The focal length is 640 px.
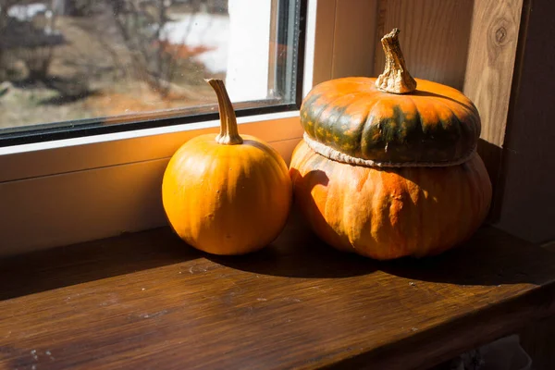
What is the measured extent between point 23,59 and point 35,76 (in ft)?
0.10

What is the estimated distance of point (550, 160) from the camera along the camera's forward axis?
1.21 metres

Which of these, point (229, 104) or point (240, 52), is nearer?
point (229, 104)

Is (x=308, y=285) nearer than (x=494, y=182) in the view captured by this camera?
Yes

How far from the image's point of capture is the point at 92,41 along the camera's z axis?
987 millimetres

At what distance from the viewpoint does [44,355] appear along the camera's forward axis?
29.3 inches

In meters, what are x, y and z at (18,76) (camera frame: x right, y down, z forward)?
(-0.38, -0.16, 0.95)

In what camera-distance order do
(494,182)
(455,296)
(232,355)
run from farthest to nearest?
(494,182), (455,296), (232,355)

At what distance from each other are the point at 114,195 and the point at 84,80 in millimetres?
188

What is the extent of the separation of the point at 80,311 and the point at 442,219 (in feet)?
1.70

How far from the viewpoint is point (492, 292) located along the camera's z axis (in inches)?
36.0

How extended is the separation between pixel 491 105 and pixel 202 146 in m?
0.50

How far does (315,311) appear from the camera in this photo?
0.85 metres

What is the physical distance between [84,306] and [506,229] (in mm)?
756

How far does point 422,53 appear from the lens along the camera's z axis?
1.15m

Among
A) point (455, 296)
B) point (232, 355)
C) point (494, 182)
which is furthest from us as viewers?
point (494, 182)

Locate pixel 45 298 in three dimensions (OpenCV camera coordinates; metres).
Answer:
(-0.31, 0.15, 0.87)

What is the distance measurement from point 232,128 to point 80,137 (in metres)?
0.25

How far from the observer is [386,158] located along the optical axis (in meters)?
0.92

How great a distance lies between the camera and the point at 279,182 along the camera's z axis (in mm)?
971

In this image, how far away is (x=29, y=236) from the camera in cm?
99

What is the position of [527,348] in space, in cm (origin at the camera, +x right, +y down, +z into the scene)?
(52, 34, 135)
